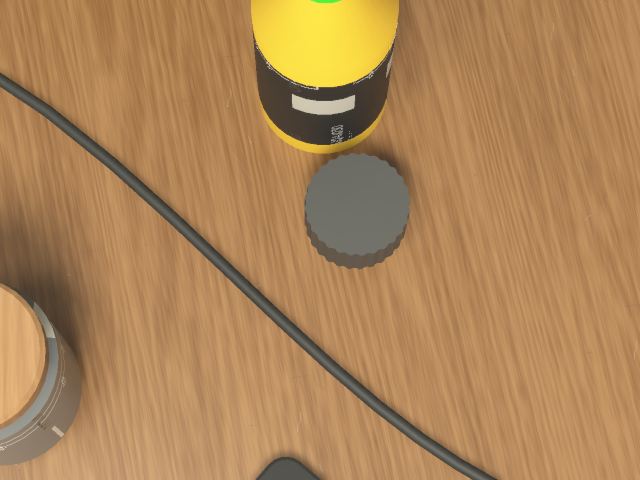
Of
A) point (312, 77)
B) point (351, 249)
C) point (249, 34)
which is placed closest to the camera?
point (312, 77)

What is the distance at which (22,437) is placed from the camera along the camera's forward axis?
2.489ft

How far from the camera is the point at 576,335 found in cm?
84.0

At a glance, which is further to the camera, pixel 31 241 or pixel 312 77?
pixel 31 241

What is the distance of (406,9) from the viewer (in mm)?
877

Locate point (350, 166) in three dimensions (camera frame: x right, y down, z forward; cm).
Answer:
(1.4, -3.5, 82.8)

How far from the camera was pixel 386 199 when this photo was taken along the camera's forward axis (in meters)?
0.824

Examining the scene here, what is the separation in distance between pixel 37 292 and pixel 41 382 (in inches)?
4.56

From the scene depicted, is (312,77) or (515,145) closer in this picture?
(312,77)

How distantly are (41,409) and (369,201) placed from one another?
0.185 m

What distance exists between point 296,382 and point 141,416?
7.5cm

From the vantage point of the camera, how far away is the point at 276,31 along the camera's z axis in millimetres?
736

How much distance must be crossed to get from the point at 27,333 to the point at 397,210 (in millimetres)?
190

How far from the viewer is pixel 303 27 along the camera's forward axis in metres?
0.726

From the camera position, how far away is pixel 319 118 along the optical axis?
80.3cm

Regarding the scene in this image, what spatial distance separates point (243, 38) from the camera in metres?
0.873

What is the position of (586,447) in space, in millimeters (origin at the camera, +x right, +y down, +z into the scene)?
(125, 97, 828)
